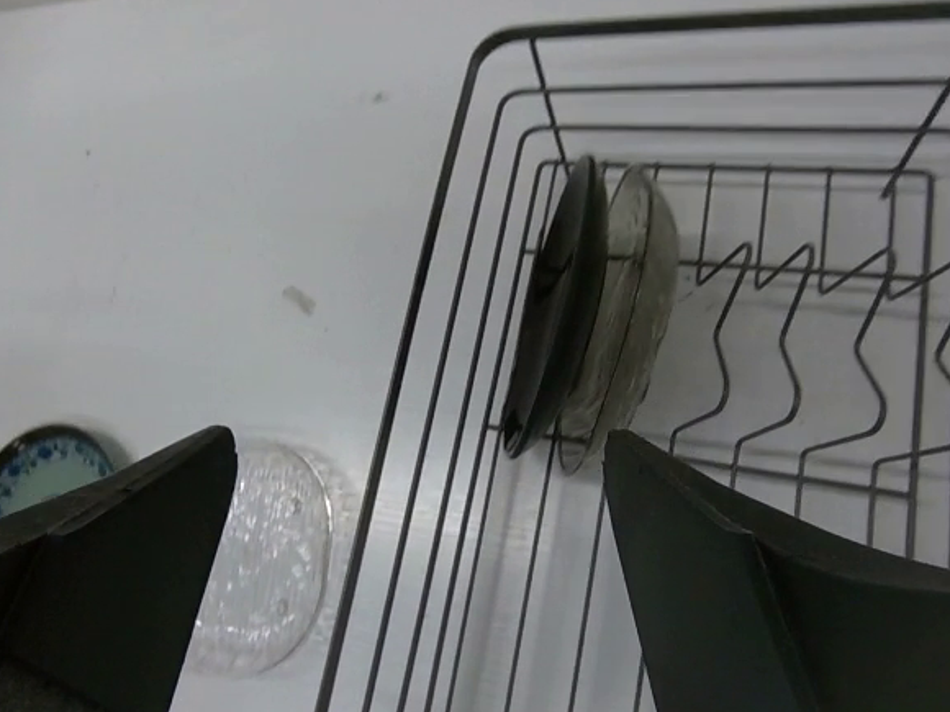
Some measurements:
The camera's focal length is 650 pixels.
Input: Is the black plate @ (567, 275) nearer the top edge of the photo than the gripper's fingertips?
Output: Yep.
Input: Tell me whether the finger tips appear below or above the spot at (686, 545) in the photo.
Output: Above.
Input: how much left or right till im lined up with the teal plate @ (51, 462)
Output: Left by 290 millimetres.
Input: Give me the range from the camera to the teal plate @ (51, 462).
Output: Approx. 480 millimetres.
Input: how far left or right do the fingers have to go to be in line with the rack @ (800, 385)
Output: Right by 195 millimetres.
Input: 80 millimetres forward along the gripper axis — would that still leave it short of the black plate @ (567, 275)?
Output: Yep.
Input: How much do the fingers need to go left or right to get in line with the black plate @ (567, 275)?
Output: Right by 54 millimetres.
